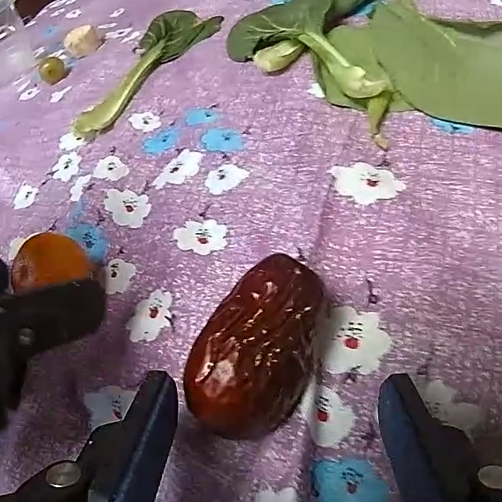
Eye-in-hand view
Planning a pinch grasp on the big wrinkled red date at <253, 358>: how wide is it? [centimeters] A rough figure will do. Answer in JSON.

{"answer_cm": 3}

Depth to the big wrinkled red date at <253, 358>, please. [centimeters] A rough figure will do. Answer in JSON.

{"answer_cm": 12}

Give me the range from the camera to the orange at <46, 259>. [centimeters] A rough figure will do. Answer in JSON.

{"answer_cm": 16}

